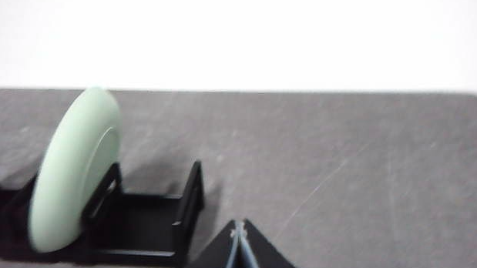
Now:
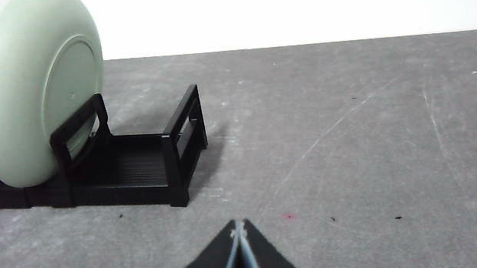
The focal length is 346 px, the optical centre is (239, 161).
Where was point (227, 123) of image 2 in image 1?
[222, 182]
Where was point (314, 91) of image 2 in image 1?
[297, 151]
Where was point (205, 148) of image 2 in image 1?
[203, 209]
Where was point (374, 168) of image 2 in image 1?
[339, 244]
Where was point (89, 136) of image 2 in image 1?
[105, 198]
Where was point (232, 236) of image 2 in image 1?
on the gripper
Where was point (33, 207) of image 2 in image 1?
[59, 262]
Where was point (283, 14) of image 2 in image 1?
[276, 64]
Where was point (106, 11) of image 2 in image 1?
[112, 48]
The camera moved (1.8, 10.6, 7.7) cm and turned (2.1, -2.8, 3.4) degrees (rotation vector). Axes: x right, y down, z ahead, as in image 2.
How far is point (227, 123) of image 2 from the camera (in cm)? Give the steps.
Match in image 1: (222, 182)
Lens distortion: small
Without the rotation = (222, 182) rotated by (-2.1, 2.8, -3.4) degrees = (241, 195)
Shift in y = 195 - 123 = 72 px
Pixels from centre = 195 - 161 = 34 px
Depth = (focal length * move down - pixels from centre * move ahead) / shift = (346 * 10.6 - 34 * 7.7) / 72 = (3667.6 - 261.8) / 72 = 3405.8 / 72 = 47.3 cm
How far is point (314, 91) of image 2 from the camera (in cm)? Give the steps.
Match in image 1: (297, 151)
Lens distortion: small
Without the rotation = (297, 151) rotated by (-2.1, 2.8, -3.4) degrees = (314, 160)
Shift in y = 160 - 91 = 69 px
Pixels from centre = 160 - 161 = -1 px
Depth = (focal length * move down - pixels from centre * move ahead) / shift = (346 * 10.6 - (-1) * 7.7) / 69 = (3667.6 - (-7.7)) / 69 = 3675.3 / 69 = 53.3 cm
